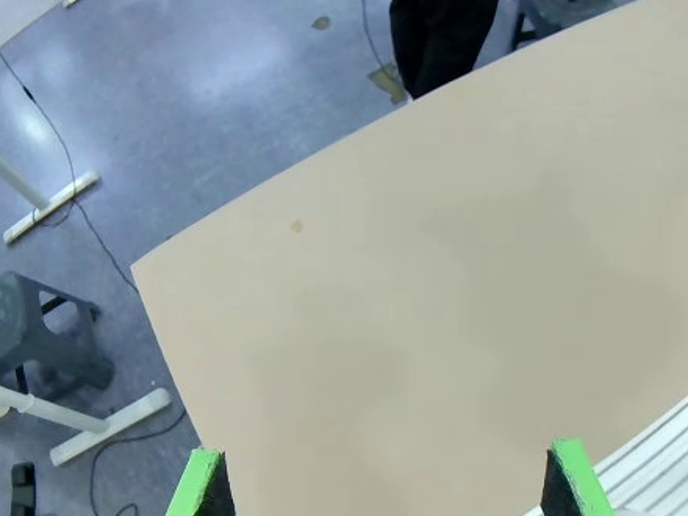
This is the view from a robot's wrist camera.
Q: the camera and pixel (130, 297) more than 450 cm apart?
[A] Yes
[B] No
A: B
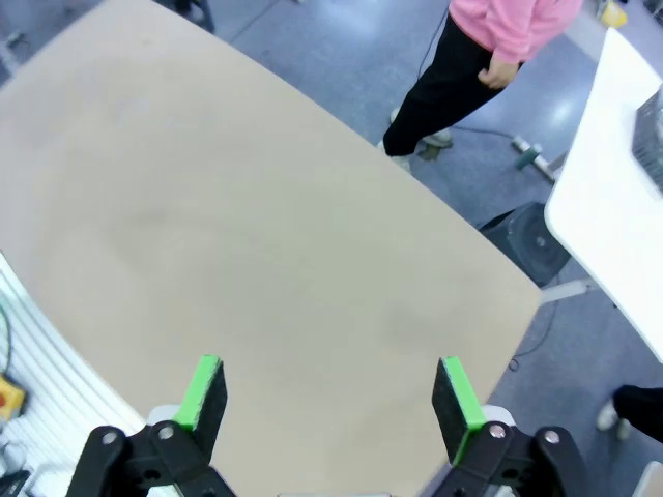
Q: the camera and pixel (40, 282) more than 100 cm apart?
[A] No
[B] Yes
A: A
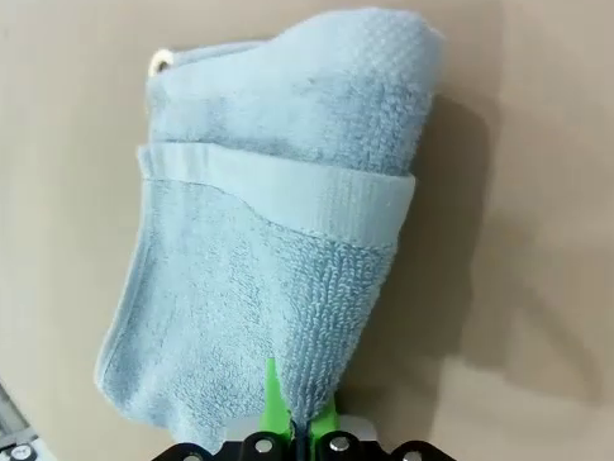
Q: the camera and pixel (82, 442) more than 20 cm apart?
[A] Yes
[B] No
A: A
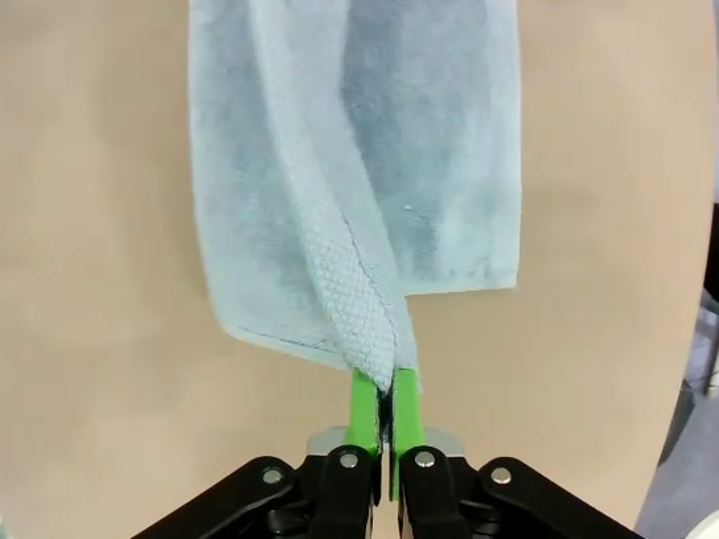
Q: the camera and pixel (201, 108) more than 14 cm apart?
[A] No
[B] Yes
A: B
